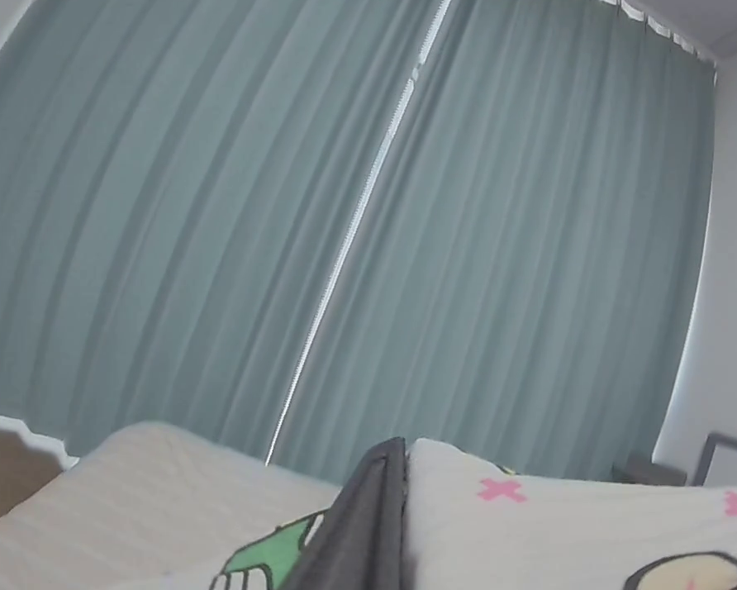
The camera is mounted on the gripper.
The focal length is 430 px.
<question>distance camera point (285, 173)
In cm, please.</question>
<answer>~148.4 centimetres</answer>
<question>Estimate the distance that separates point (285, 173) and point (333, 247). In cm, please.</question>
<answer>~31.6 centimetres</answer>
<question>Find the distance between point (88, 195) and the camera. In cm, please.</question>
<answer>~139.9 centimetres</answer>
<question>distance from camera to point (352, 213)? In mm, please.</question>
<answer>~1516 millimetres</answer>
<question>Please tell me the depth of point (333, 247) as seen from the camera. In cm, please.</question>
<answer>~151.0 centimetres</answer>
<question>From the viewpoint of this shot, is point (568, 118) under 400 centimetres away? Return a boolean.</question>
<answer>true</answer>
